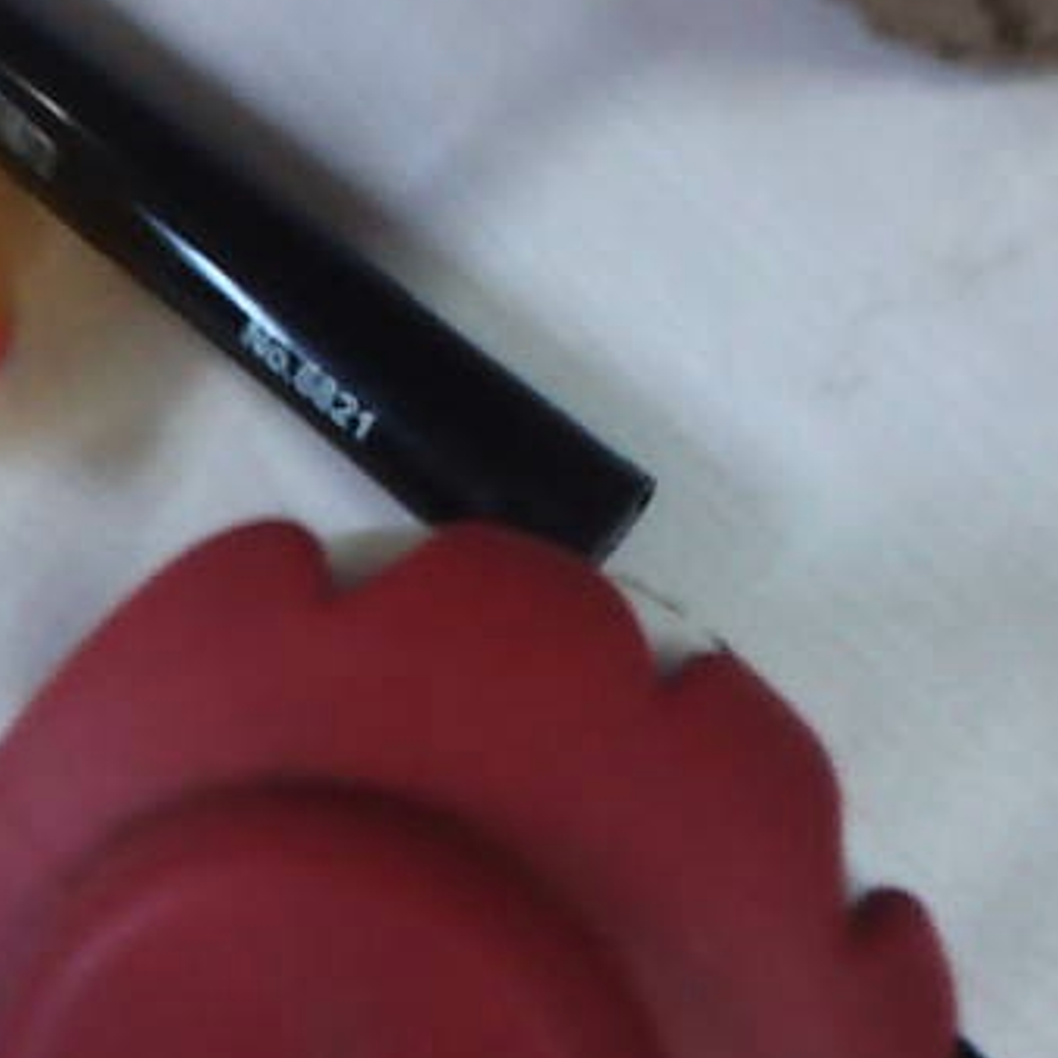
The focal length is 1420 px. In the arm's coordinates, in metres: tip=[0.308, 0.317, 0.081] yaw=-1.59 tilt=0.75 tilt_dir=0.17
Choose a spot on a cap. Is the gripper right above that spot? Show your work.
Cap: at (399, 950)
Where the gripper would land: (316, 1000)
Gap right in the image ≈ 0.010 m
Gap up in the image ≈ 0.007 m
Image right, in the arm's axes = (cos(yaw), sin(yaw)) = (cos(-1.59), sin(-1.59)) = (-0.019, -1.000)
Image up, in the arm's axes = (-sin(yaw), cos(yaw)) = (1.000, -0.019)
Move = gap right × image right + gap up × image up = 0.010 × (-0.019, -1.000) + 0.007 × (1.000, -0.019) = (0.007, -0.010) m
Target = tip + move = (0.308, 0.317) + (0.007, -0.010) = (0.315, 0.307) m
Length of the move = √(0.007² + (-0.010)²) = 0.012 m
Lined up (within 0.02 m)? 0.012 < 0.02, so yes
